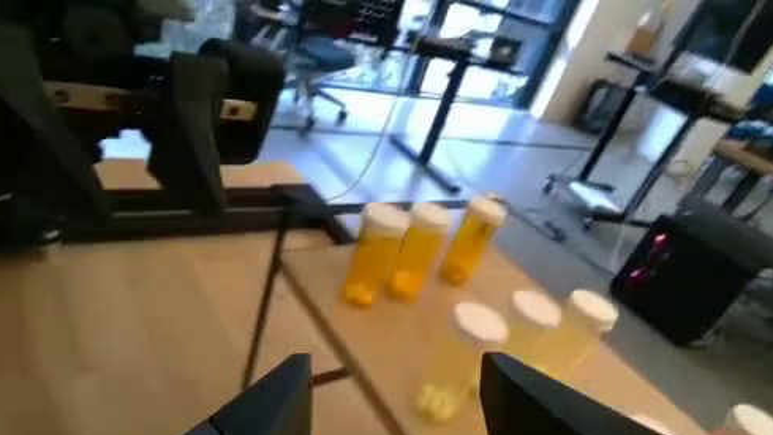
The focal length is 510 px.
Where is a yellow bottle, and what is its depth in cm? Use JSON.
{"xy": [429, 215], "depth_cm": 30.5}
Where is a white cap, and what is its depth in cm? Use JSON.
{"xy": [481, 325], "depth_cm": 23.0}
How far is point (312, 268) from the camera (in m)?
0.335
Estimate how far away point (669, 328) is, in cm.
250.9
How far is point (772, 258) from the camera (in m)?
2.282
